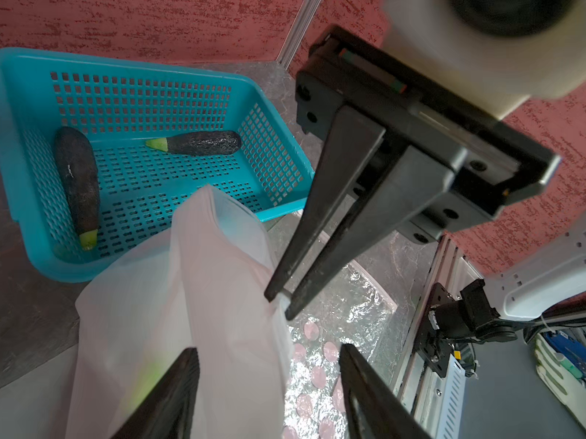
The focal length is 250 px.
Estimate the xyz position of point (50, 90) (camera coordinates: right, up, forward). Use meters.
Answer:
(-0.293, 0.146, 0.268)

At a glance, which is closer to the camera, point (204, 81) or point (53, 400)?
point (53, 400)

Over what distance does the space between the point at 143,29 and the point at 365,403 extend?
0.61 metres

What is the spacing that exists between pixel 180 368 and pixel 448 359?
0.58 meters

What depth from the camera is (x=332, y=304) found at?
433 mm

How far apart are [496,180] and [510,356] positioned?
74.9 cm

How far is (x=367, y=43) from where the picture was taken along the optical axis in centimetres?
10.5

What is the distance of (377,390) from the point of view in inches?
2.88

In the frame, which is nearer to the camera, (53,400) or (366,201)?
(366,201)

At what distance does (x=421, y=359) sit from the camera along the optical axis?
480mm

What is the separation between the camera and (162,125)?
39.0cm

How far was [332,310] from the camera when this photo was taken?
0.43 m

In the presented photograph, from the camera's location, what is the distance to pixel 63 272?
17.3cm

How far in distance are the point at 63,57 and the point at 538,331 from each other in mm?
1108

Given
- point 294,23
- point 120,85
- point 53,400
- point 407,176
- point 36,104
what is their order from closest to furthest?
point 407,176 < point 53,400 < point 36,104 < point 120,85 < point 294,23

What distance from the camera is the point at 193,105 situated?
15.89 inches

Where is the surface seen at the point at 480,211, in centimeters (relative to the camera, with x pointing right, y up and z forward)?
(7.7, 0.3, 11.1)

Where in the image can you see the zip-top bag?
(168, 303)
